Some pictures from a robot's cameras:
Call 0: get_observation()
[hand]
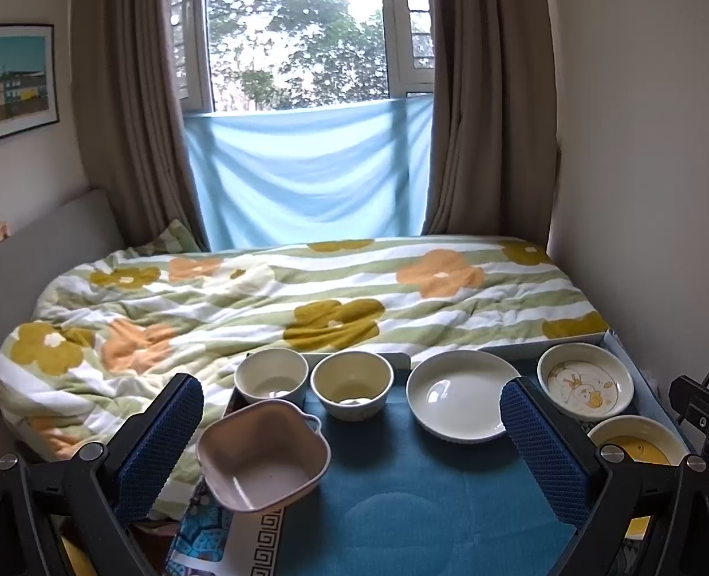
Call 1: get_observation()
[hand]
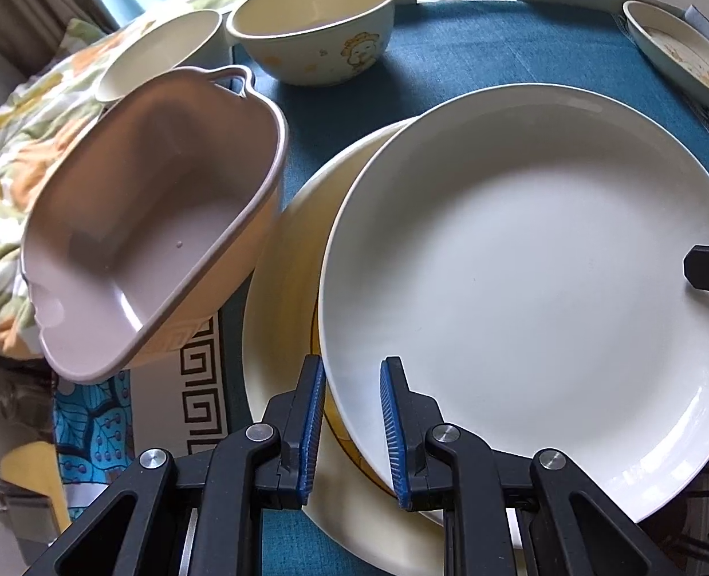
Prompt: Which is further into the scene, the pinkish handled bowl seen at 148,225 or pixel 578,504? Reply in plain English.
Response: I think the pinkish handled bowl seen at 148,225.

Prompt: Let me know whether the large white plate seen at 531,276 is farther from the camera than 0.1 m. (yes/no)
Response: Yes

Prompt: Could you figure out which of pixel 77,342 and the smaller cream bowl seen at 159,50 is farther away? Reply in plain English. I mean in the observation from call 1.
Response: The more distant is the smaller cream bowl seen at 159,50.

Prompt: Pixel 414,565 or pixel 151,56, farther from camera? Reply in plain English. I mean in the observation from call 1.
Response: Pixel 151,56, by depth.

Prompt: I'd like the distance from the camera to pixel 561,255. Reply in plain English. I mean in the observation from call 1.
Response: It's about 0.125 m away.

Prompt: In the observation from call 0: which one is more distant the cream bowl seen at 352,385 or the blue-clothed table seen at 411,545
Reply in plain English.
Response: The cream bowl, I'd say.

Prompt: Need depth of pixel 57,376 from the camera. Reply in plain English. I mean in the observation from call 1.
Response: Pixel 57,376 sits about 0.146 m away.

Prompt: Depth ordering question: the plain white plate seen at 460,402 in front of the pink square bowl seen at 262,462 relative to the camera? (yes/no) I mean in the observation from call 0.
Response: No

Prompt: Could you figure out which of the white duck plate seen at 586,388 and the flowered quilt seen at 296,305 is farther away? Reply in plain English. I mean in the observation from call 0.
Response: The flowered quilt, I'd say.

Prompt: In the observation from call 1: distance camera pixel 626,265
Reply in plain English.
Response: 0.114 m, roughly.

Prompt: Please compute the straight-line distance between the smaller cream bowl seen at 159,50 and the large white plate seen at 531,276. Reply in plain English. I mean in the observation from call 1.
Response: Just about 0.315 m.

